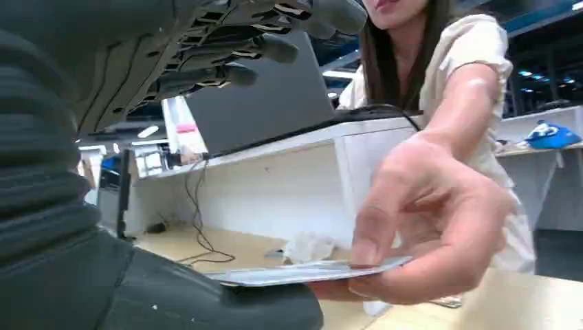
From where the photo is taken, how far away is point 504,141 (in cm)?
223.6
